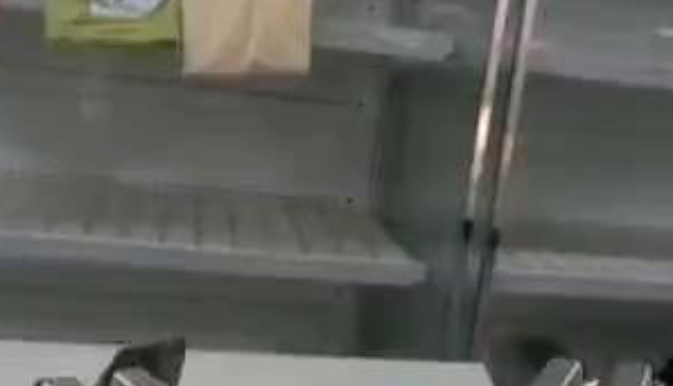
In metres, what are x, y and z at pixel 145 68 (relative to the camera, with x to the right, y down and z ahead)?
(-0.372, -0.240, 1.444)

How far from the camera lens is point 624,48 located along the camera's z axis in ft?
5.305

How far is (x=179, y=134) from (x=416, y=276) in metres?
0.570

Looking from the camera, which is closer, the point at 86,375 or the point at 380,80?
the point at 86,375

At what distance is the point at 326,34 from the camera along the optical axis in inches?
44.63

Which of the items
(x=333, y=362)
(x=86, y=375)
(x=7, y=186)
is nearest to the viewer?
(x=86, y=375)

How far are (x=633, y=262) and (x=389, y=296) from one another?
463mm

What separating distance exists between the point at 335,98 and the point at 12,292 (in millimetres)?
746

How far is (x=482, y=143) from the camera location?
3.553 feet

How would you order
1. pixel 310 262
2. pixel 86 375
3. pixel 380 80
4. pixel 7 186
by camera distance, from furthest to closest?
pixel 380 80 → pixel 7 186 → pixel 310 262 → pixel 86 375

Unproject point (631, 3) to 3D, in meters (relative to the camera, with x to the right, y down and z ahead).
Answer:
(0.631, -0.406, 1.611)

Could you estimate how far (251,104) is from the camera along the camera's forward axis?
1493 mm

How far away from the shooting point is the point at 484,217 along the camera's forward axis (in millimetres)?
1105

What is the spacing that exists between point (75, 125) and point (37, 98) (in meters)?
0.087

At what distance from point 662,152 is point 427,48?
779 mm

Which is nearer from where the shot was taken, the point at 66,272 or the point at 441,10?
the point at 441,10

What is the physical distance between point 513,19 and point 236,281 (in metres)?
0.773

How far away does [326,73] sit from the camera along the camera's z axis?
1507 millimetres

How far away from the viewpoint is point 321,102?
1.516 metres

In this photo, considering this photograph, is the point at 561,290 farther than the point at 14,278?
No

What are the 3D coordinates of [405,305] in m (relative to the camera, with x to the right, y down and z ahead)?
(0.124, 0.205, 1.363)

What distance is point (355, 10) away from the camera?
152.2 centimetres

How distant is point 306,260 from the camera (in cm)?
117.5
